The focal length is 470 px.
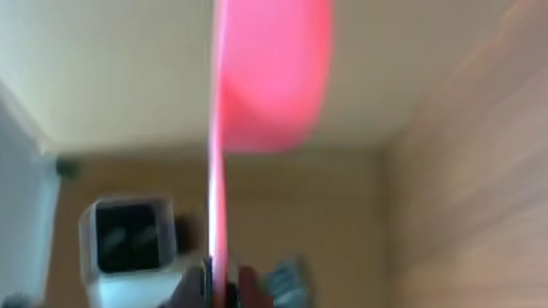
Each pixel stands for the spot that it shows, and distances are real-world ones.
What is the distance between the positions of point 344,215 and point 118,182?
0.504 metres

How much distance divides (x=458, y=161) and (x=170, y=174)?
1.943 feet

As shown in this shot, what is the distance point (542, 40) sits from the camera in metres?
0.545

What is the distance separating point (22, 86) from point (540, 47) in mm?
768

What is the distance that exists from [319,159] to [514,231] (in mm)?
507

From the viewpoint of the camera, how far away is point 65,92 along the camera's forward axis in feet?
2.579

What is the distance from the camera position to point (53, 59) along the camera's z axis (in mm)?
685

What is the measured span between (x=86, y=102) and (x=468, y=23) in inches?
25.19

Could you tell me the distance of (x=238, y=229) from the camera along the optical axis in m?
1.007

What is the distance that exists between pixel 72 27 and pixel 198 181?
0.498 meters

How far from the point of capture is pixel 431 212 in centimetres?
83.0

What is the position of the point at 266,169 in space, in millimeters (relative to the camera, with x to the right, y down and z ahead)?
(-19, 34, 1046)

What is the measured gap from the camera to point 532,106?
564 mm

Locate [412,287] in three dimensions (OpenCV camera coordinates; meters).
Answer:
(0.251, 0.243, 0.906)

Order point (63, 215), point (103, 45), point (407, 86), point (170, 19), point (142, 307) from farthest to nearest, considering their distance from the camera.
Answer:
point (63, 215), point (407, 86), point (103, 45), point (170, 19), point (142, 307)

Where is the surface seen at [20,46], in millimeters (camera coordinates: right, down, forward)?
(-381, -160, 649)

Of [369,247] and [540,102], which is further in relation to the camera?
[369,247]

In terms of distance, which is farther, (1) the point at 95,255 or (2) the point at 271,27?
(1) the point at 95,255

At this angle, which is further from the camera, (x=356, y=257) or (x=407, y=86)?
(x=356, y=257)

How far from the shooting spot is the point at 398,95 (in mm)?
839

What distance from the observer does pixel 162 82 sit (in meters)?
0.765

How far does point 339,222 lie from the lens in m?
1.037

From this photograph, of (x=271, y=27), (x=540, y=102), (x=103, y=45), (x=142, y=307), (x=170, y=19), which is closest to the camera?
(x=271, y=27)
